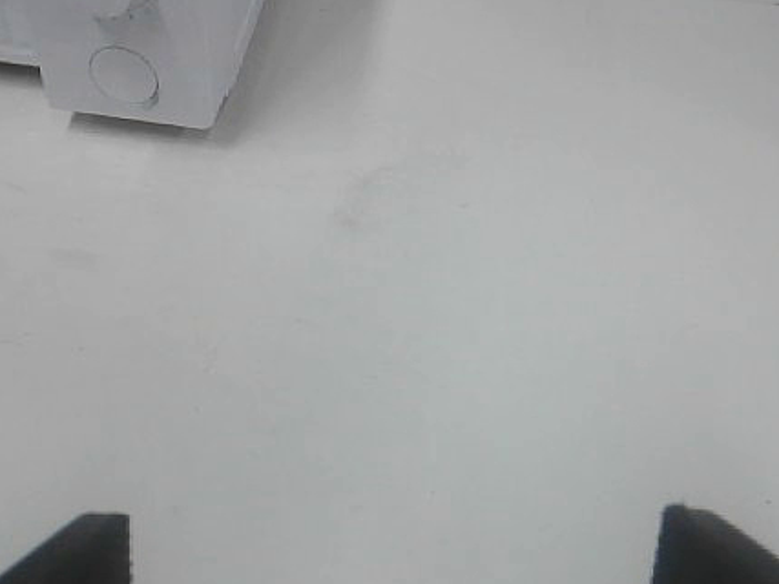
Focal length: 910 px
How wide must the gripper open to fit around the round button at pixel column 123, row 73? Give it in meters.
A grasp on the round button at pixel column 123, row 73 requires a jaw opening of about 0.035 meters.
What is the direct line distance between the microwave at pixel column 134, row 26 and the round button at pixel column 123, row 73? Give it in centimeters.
The microwave at pixel column 134, row 26 and the round button at pixel column 123, row 73 sit about 3.1 centimeters from each other.
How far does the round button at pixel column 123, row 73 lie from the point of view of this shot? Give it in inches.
The camera sees the round button at pixel column 123, row 73 at a depth of 19.2 inches.
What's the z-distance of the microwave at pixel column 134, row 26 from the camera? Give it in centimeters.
From the viewpoint of this photo, the microwave at pixel column 134, row 26 is 46.5 centimeters away.
